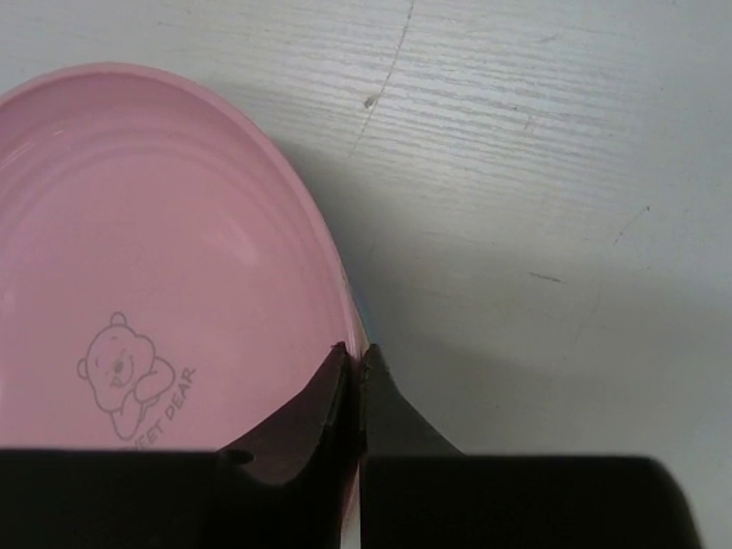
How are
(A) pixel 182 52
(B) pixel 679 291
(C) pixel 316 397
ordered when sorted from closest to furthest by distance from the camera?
(C) pixel 316 397 → (B) pixel 679 291 → (A) pixel 182 52

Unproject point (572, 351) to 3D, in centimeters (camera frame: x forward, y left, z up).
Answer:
(21.0, -8.1, -3.0)

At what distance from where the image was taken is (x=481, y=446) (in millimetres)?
222

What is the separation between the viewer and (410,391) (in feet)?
0.743

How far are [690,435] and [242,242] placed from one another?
0.599ft

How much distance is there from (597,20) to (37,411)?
254mm

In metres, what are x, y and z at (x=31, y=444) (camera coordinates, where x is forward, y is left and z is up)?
(0.211, 0.130, -0.066)

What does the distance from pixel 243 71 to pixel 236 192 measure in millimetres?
72

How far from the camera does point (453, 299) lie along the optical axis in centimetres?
21.8

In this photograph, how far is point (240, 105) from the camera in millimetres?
228

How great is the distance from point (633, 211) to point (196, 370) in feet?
0.549

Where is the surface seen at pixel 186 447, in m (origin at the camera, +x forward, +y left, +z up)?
(0.190, 0.063, -0.061)

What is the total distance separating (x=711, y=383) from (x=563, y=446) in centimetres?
6.0

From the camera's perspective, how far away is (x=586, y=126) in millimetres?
200

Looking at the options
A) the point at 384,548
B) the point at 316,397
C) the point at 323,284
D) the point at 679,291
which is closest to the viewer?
the point at 384,548

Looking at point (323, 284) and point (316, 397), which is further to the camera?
point (323, 284)

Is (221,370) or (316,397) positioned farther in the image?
(221,370)

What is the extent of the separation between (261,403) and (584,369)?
124mm

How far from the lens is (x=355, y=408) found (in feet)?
0.322

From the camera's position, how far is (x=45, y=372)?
20.9 centimetres

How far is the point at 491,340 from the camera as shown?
0.217 meters

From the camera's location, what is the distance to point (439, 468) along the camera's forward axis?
0.107ft
